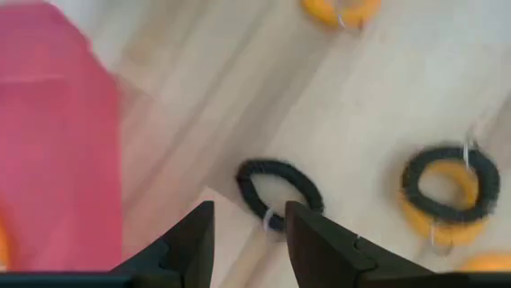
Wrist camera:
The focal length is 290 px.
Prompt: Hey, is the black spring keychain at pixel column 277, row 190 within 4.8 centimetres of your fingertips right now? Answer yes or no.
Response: No.

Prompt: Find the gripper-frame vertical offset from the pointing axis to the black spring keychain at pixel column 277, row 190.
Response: Down 2.7 centimetres.

